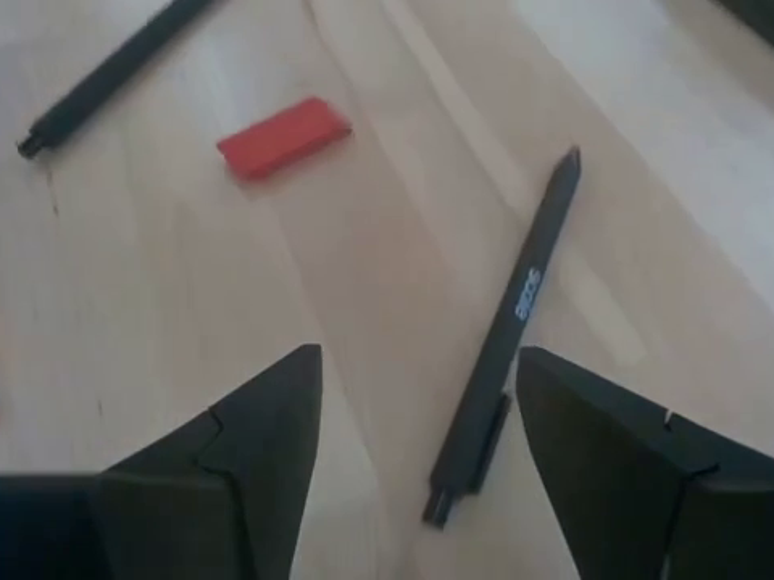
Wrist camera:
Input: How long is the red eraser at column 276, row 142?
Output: 0.047 metres
